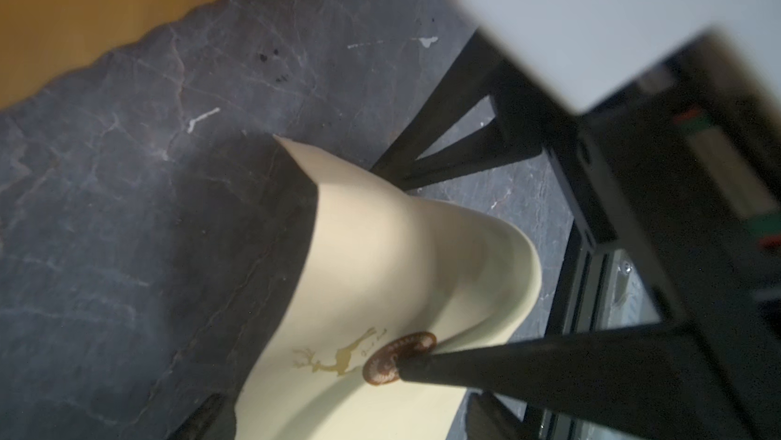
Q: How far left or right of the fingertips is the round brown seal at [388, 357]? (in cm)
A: 1.6 centimetres to the right or so.
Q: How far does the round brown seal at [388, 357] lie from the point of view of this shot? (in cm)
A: Maybe 12.5 centimetres.
